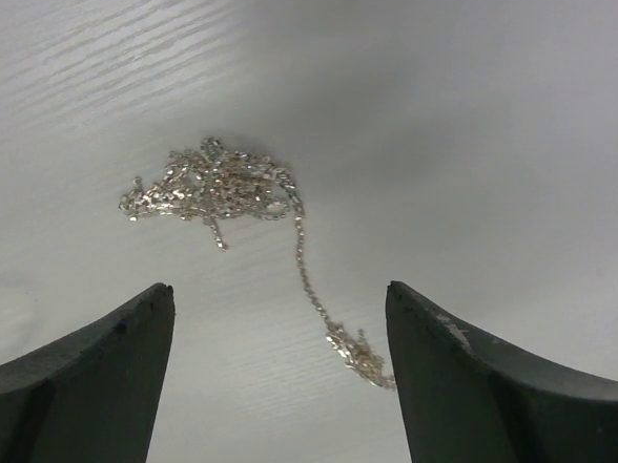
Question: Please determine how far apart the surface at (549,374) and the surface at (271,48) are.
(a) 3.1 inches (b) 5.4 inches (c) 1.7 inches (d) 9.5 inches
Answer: (b)

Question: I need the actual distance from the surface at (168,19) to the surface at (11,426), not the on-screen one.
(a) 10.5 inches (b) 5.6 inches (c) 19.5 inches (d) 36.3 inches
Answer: (b)

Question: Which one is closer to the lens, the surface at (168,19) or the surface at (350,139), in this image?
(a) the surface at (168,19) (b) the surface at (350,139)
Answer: (a)

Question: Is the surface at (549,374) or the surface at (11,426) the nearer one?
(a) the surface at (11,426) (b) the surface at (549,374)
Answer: (a)

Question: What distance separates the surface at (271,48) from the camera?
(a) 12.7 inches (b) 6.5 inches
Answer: (b)

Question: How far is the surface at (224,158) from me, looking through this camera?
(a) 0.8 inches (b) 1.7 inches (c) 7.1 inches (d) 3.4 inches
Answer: (c)

